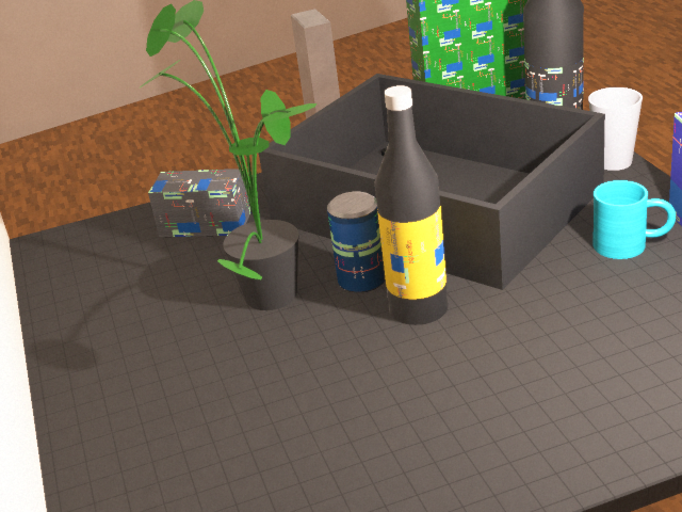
So how far away from us is the can at (356, 241) in this picture? Roughly is fine.

1.3 m

So how far away from us is the spot at (604, 96) in this picture? Roughly is fine.

1.6 m

So how far away from us is the mug at (624, 222) in this picture? Roughly is fine.

1.3 m

So how far away from us is the bottle at (409, 220) in this picture? Roughly is fine.

1.2 m

So how far away from us is the box at (199, 203) in this picture? Roughly is fine.

1.5 m

So how far away from us is the spot at (468, 277) in this picture? Roughly is fine.

1.4 m

Which of the spot at (407, 321) and the spot at (454, 187) is at the front, depth-wise?

The spot at (407, 321)

